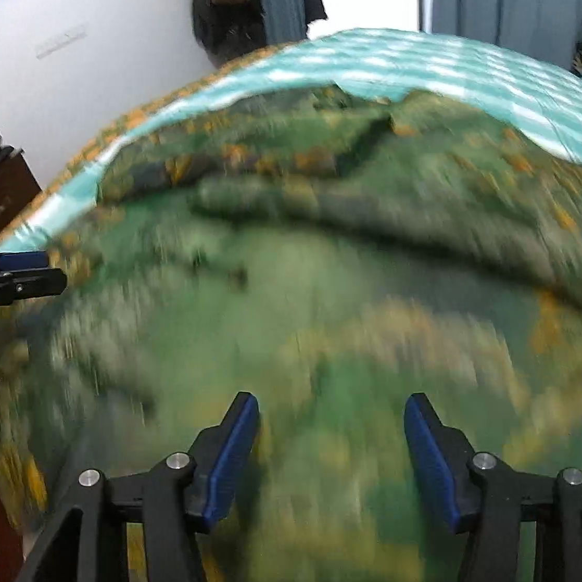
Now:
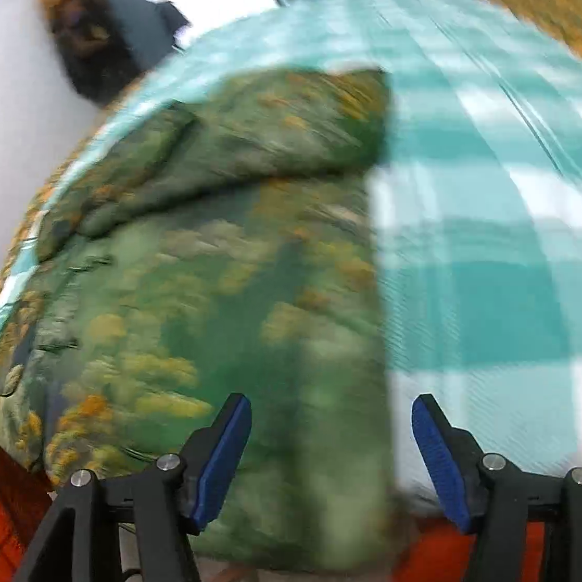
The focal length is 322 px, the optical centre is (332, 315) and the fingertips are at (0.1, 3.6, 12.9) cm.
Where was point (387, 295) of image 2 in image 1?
out of view
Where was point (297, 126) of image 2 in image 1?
[567, 226]
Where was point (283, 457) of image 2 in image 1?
out of view
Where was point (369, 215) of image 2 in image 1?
out of view
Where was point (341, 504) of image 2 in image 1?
out of view
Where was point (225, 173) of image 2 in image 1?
[484, 243]
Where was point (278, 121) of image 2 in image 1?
[542, 202]
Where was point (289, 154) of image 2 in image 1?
[570, 267]
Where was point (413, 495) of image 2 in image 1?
out of view
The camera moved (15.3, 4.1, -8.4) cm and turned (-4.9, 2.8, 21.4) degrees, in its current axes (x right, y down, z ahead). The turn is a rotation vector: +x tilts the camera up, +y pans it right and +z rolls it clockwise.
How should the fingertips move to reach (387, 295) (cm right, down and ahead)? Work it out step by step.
Match in image 1: out of view, so can't triangulate
Depth by eye: about 20.1 cm
Right of the camera = (x - centre x) * depth / focal length = (387 - 332) * 20.1 / 322 = 3.4 cm
Down from the camera = (y - centre y) * depth / focal length = (295 - 315) * 20.1 / 322 = -1.2 cm
From the fingertips = (right, down, depth) - fingertips = (3.4, -1.2, 20.1) - (0.1, 3.6, 12.9) = (3.3, -4.8, 7.2) cm
Between the fingers? no
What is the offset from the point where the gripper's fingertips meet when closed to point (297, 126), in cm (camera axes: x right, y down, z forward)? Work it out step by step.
Match in image 1: (567, 226)
Lens distortion: too large to triangulate
Depth by eye: about 25.5 cm
Right of the camera: about -3.1 cm
Down from the camera: about -17.1 cm
From the fingertips = (right, down, depth) - fingertips = (-3.1, -17.1, 25.5) - (0.1, 3.6, 12.9) = (-3.2, -20.7, 12.6) cm
Between the fingers? no
